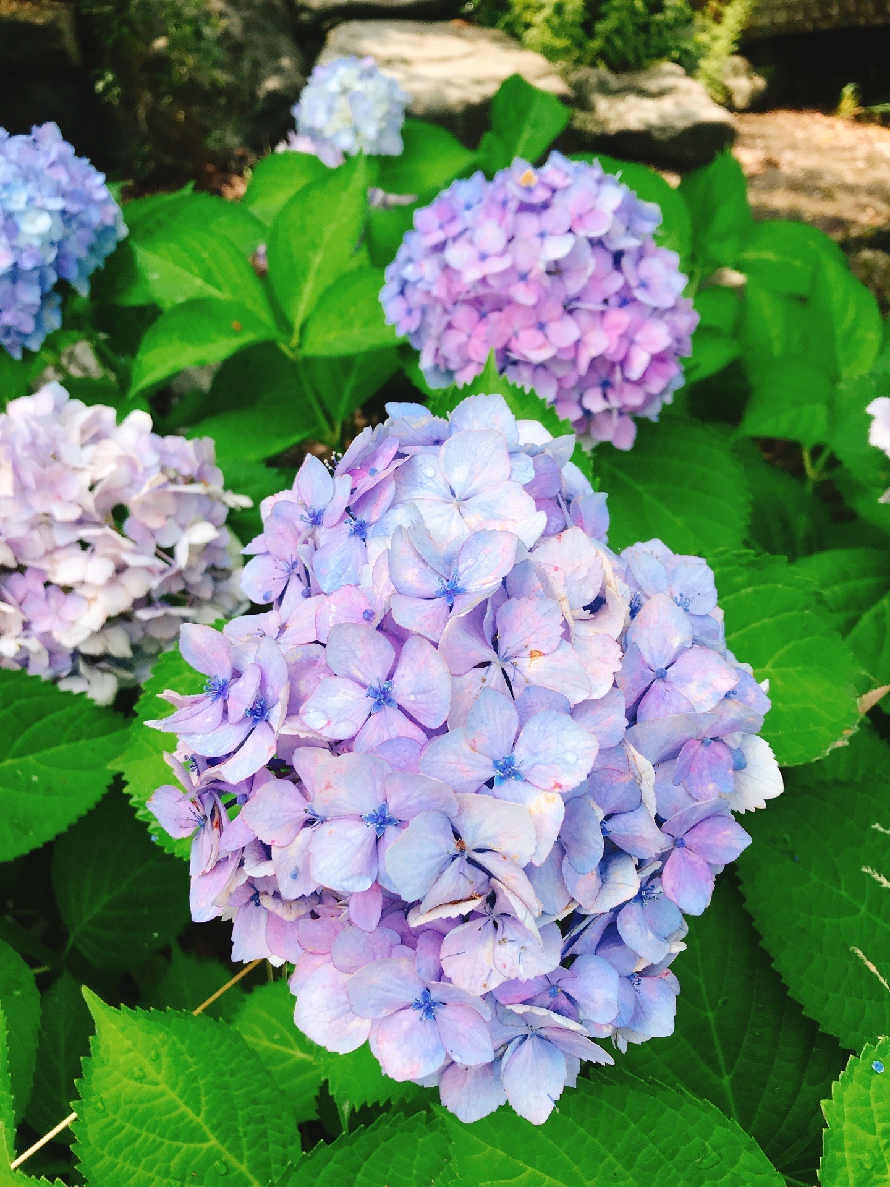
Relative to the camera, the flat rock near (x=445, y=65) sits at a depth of 129 centimetres.
